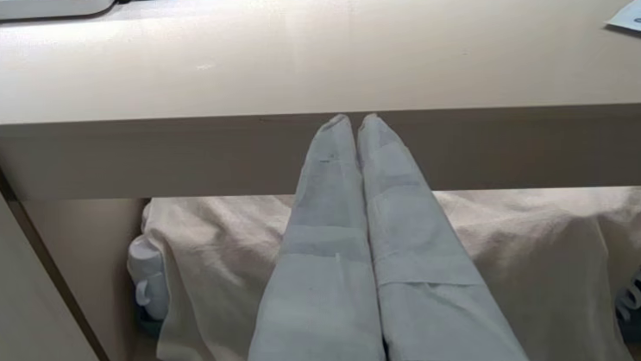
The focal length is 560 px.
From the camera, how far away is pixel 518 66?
526 mm

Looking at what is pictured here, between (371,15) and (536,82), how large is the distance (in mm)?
207

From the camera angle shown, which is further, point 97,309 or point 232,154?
point 97,309

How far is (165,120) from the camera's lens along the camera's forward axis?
0.497m

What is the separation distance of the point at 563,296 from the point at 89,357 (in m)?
0.656

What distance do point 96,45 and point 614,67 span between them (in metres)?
0.532

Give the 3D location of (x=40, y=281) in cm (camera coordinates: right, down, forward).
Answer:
(-32.9, 11.8, 65.1)

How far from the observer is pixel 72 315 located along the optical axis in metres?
0.697

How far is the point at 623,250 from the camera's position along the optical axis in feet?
2.521

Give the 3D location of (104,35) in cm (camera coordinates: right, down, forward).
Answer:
(-24.8, -16.7, 63.2)

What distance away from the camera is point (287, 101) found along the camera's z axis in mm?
503

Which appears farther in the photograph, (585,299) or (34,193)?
(585,299)

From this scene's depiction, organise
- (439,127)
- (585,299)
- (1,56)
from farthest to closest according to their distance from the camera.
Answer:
(585,299) → (1,56) → (439,127)

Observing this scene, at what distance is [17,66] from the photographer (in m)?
0.588

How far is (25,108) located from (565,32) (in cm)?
53.9

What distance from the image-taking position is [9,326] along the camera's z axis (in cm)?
71.9

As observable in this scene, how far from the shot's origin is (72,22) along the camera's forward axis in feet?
2.187

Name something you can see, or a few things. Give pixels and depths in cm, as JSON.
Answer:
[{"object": "worktop", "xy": [496, 134], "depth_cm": 49.6}]
